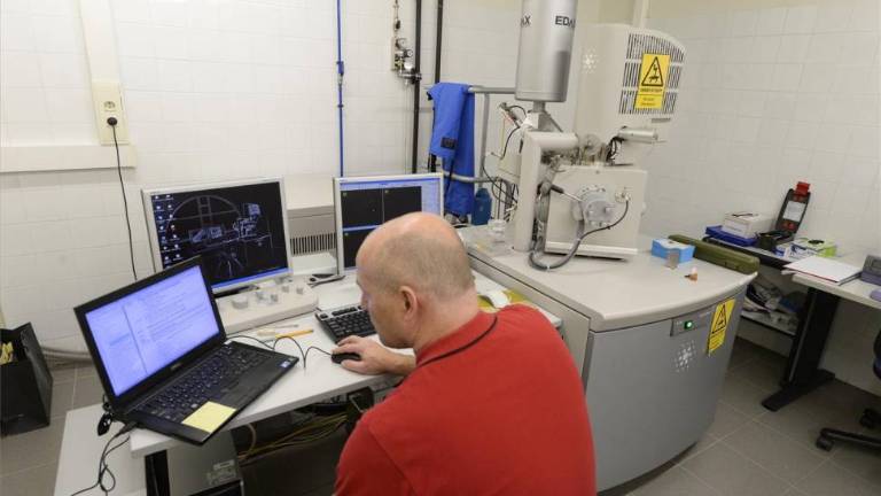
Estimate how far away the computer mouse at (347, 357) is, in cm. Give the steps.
Endpoints: (331, 359), (360, 356)
Real size: about 8.6 cm
Apparent size = sqrt((360 - 331)^2 + (359 - 356)^2) = 29 px
Focal length: about 510 px
Distance from the camera = focal length * real size / apparent size = 510 * 8.6 / 29 = 151.2 cm
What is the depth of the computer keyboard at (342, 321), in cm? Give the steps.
Endpoints: (322, 328), (370, 318)
Real size: about 16.3 cm
Apparent size = sqrt((370 - 322)^2 + (328 - 318)^2) = 49 px
Distance from the camera = focal length * real size / apparent size = 510 * 16.3 / 49 = 169.7 cm
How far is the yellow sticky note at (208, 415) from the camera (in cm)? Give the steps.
Endpoints: (181, 423), (236, 409)
Real size: about 13.8 cm
Apparent size = sqrt((236 - 181)^2 + (423 - 409)^2) = 57 px
Distance from the camera = focal length * real size / apparent size = 510 * 13.8 / 57 = 123.5 cm
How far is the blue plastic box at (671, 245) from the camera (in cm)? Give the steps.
Endpoints: (651, 245), (693, 255)
Real size: about 19.2 cm
Apparent size = sqrt((693 - 651)^2 + (255 - 245)^2) = 43 px
Distance from the camera = focal length * real size / apparent size = 510 * 19.2 / 43 = 227.7 cm
